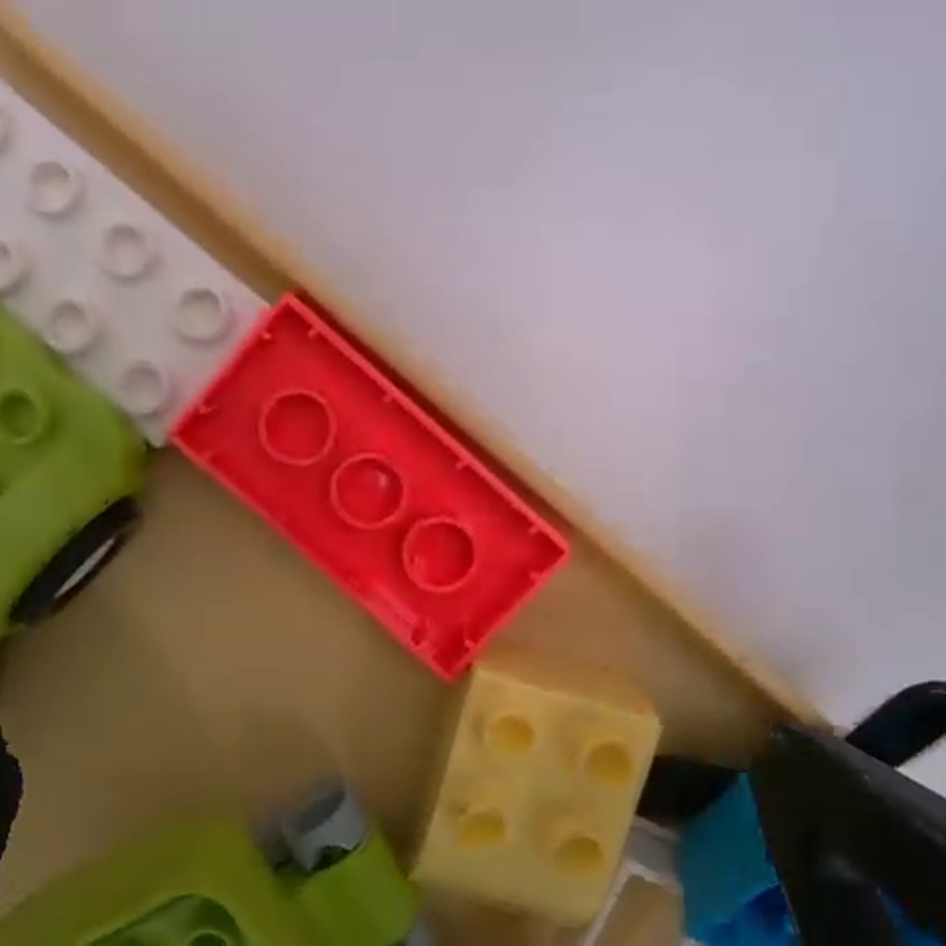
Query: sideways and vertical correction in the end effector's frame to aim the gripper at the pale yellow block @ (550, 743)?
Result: 0.03 m right, 0.02 m down
